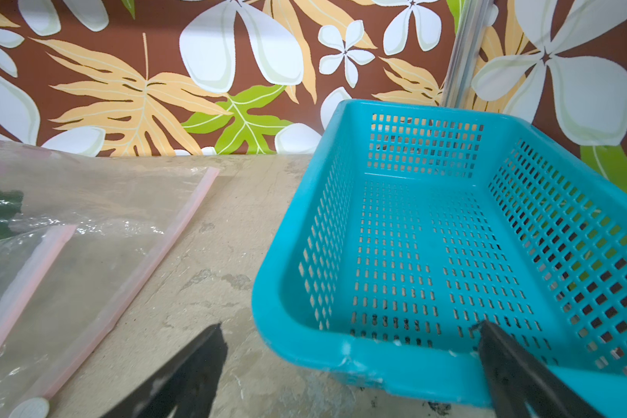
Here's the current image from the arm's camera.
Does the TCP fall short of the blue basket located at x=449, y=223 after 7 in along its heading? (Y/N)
Y.

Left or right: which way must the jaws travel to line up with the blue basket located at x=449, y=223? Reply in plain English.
In this image, the blue basket located at x=449, y=223 sits on the gripper's right.

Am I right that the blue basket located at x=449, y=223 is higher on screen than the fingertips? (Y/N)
Y.

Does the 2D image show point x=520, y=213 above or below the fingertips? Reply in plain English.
Point x=520, y=213 appears above the fingertips in the 2D image.

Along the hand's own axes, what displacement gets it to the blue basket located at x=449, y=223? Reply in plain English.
Using the gripper's own axes, the move from the fingertips to the blue basket located at x=449, y=223 is 4.9 in to the right, 3.6 in down and 8.4 in forward.

